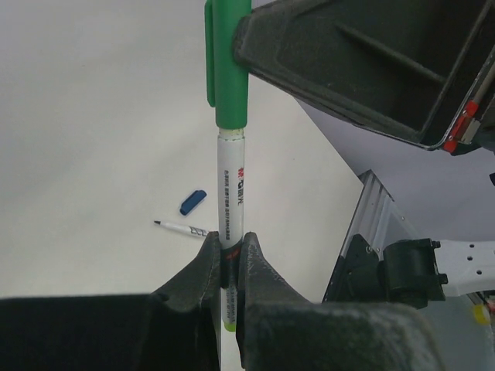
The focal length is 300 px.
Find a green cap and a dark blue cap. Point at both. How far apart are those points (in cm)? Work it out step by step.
Green cap: pixel (226, 76), depth ≈ 9.2 cm
Dark blue cap: pixel (196, 196), depth ≈ 37.9 cm
Difference in the image plane ≈ 7.6 cm
Depth difference = 37.9 − 9.2 = 28.7 cm
Straight-line distance = √(difference in the image plane² + depth difference²) = √(7.6² + 28.7²) = 29.7 cm
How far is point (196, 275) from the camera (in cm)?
9.2
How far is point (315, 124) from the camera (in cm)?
69.3
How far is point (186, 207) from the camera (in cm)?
36.5
